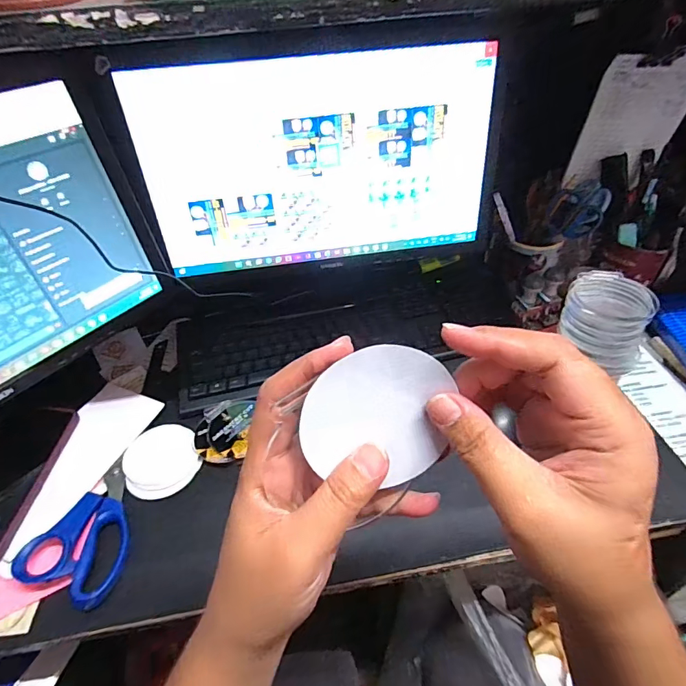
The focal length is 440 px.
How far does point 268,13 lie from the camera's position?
0.243 metres

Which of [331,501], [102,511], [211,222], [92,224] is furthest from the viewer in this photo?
[211,222]

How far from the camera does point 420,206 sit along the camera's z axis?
577mm

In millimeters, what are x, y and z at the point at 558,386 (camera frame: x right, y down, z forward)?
(83, 17, 168)

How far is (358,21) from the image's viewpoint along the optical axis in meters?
0.252

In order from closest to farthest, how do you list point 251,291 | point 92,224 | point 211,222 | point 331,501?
point 331,501
point 92,224
point 211,222
point 251,291

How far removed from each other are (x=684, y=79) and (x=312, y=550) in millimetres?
666

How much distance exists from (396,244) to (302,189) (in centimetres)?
14.7

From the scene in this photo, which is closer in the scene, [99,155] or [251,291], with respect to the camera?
[99,155]

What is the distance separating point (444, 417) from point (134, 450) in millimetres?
406

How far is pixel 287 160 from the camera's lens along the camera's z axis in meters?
0.521

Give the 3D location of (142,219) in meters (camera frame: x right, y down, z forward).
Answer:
(-0.236, -0.145, 0.513)

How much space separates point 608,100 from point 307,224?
1.299ft

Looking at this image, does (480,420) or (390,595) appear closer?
(480,420)

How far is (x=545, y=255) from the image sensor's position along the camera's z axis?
0.612 meters

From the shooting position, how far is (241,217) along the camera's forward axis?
21.59 inches

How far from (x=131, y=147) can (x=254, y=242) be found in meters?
0.170

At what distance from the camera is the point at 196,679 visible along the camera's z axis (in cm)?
20.7

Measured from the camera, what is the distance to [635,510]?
0.538 feet

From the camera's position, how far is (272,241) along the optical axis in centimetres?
57.3

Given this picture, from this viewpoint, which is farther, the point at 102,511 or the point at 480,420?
the point at 102,511

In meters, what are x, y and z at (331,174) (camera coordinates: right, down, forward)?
(-0.015, -0.207, 0.538)

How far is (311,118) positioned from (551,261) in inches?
14.98
